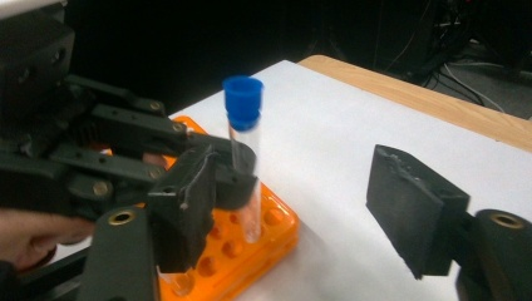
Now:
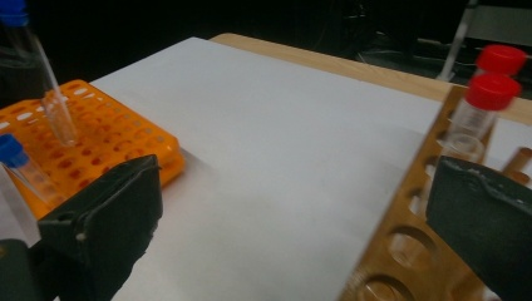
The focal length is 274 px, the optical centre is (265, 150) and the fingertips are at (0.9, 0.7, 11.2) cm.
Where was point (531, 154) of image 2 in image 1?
out of view
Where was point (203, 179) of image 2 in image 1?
[313, 253]
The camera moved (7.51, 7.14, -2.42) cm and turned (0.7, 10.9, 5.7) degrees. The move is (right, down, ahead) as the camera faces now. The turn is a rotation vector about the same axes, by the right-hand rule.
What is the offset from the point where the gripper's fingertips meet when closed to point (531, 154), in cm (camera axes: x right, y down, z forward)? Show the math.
Match in image 1: out of view, so can't triangulate
Estimated depth: about 18.1 cm
Right of the camera = (x - centre x) * depth / focal length = (531 - 265) * 18.1 / 274 = 17.6 cm
Down from the camera = (y - centre y) * depth / focal length = (154 - 150) * 18.1 / 274 = 0.3 cm
Offset = (right, down, depth) - fingertips = (17.6, 0.3, 18.1) - (0.9, 0.7, 11.2) = (16.7, -0.4, 6.9) cm
Between the fingers? no
